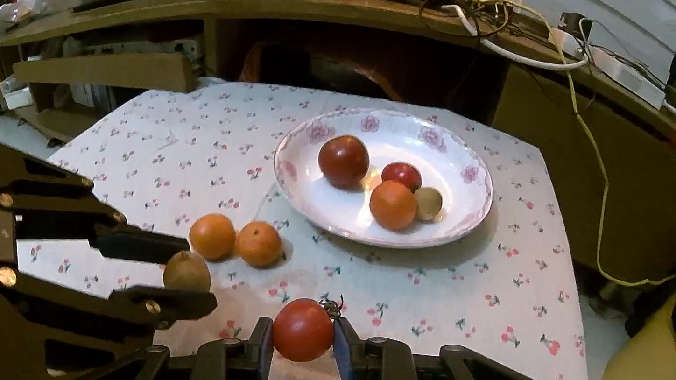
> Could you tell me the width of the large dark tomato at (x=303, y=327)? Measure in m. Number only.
0.025
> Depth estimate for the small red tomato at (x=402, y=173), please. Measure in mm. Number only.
260
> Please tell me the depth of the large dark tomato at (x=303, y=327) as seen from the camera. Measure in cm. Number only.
12.9
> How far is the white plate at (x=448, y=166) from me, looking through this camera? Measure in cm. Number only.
29.3
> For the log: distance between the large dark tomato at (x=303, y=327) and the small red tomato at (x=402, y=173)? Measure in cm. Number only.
17.4
